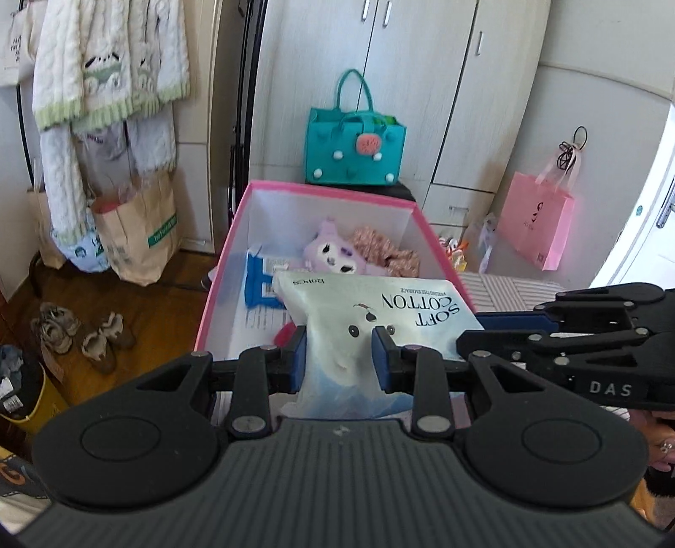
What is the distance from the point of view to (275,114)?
0.94 meters

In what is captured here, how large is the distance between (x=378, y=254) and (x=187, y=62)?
919 millimetres

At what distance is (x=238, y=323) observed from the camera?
309 mm

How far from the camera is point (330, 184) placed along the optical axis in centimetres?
94.8

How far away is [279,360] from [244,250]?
273mm

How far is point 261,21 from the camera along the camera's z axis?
724mm

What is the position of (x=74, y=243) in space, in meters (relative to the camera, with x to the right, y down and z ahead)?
(-0.728, -0.047, 0.635)

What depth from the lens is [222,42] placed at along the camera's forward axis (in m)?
0.88

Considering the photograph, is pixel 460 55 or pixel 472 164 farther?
pixel 472 164

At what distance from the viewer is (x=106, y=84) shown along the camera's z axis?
0.53m

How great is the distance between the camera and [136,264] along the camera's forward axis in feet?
2.93

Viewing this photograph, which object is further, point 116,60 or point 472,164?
point 472,164

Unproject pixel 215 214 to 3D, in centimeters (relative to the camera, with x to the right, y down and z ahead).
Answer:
(-53.5, -19.6, 128.3)

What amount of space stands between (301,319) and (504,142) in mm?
1293

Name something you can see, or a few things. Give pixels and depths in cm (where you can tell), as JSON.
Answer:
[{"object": "pink box", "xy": [327, 192], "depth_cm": 35.9}, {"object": "white cotton-pad pack", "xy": [371, 320]}]

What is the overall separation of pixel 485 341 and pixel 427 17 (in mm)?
1079

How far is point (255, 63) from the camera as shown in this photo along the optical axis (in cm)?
80.6

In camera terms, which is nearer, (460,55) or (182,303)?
(460,55)
